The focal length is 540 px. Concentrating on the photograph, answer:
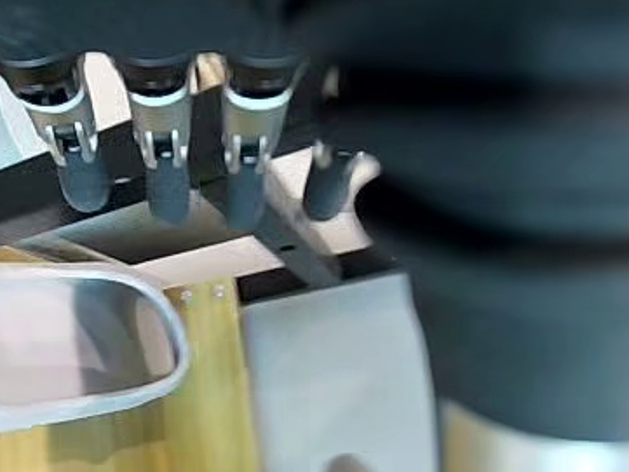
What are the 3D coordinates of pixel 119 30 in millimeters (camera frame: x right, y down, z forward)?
(-30, -31, 83)

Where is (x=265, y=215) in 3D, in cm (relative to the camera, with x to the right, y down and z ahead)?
(-2.2, -0.9, 23.7)

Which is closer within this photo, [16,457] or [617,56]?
[617,56]

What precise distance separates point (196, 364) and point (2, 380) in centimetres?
21.5

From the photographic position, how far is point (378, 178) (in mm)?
70

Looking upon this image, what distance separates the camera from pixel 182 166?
16.4cm

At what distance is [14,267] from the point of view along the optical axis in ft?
0.910

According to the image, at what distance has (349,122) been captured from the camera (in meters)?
0.066

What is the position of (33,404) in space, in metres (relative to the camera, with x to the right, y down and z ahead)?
(-0.149, 0.090, 0.270)

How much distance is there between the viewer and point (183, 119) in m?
0.149

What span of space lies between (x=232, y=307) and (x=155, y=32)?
0.397 metres

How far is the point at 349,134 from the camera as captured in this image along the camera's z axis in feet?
0.221

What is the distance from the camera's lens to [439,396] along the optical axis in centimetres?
7.4

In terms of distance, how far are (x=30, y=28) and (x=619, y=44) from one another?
7.9 centimetres

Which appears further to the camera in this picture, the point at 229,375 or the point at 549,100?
the point at 229,375

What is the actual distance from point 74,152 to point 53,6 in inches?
2.93

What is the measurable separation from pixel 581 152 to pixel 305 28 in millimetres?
33

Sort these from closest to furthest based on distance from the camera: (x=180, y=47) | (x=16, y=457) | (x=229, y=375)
1. (x=180, y=47)
2. (x=16, y=457)
3. (x=229, y=375)

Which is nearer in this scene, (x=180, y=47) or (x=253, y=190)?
(x=180, y=47)

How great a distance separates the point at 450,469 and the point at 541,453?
16 mm

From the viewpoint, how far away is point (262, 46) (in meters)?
0.086

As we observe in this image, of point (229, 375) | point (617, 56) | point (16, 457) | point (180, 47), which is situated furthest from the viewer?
point (229, 375)

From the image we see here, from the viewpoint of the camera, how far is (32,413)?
265mm
